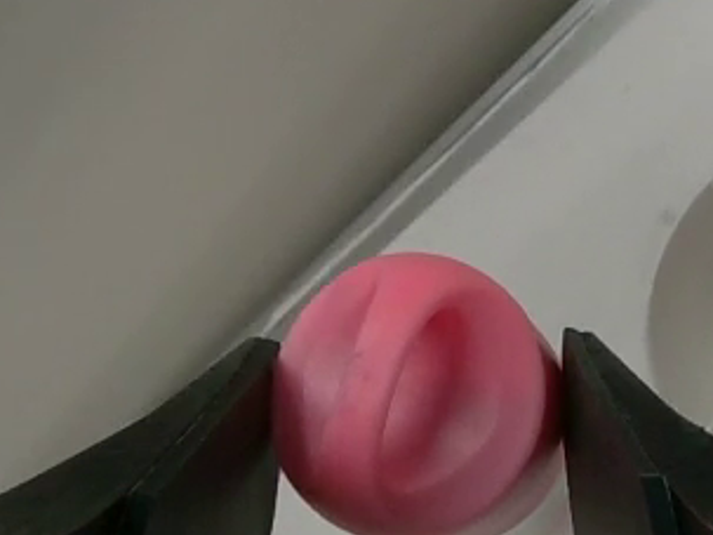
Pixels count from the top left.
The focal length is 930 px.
A gripper closing on the pink-capped marker at (417, 413) needs an opening of about 1.6in.
